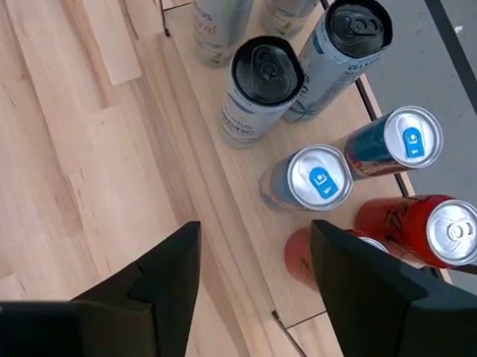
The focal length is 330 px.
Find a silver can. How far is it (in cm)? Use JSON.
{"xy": [306, 183], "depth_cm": 25.8}
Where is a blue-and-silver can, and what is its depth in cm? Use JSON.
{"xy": [395, 144], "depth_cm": 27.0}
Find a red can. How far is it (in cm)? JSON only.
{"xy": [428, 228], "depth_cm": 27.5}
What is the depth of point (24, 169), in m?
0.408
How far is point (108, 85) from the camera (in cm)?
43.0
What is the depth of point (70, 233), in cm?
40.5
